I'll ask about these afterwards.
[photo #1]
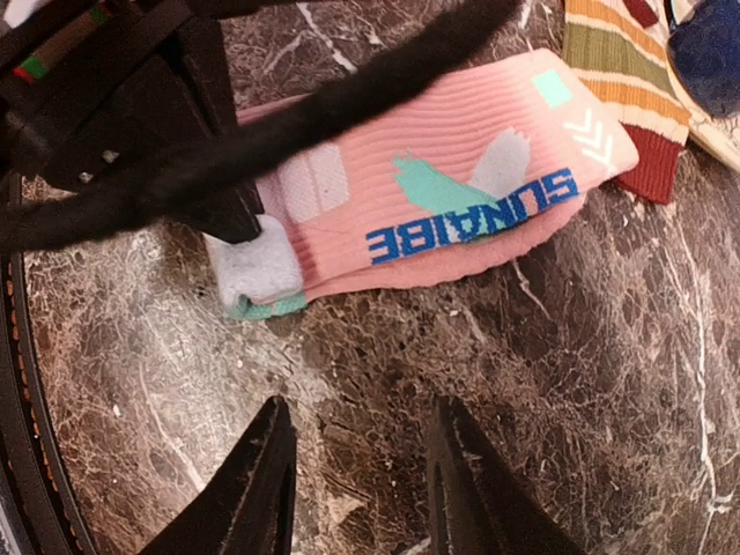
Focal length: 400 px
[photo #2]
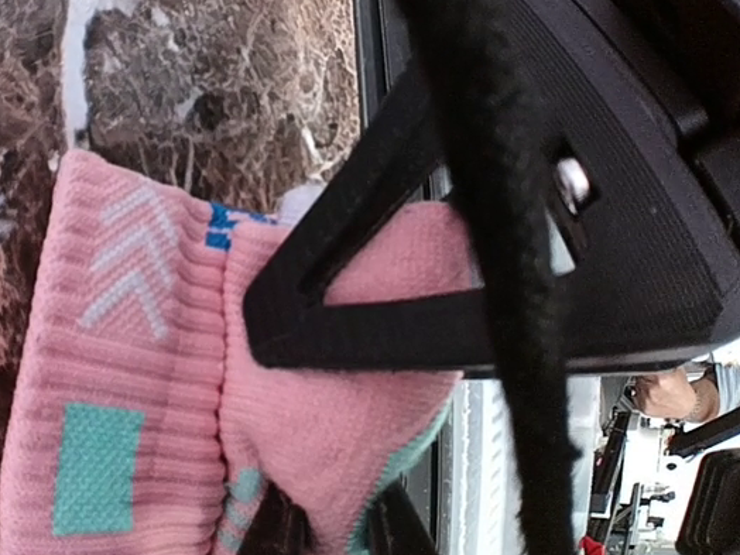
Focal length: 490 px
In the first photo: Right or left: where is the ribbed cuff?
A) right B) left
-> A) right
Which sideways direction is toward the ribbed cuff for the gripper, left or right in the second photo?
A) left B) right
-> A) left
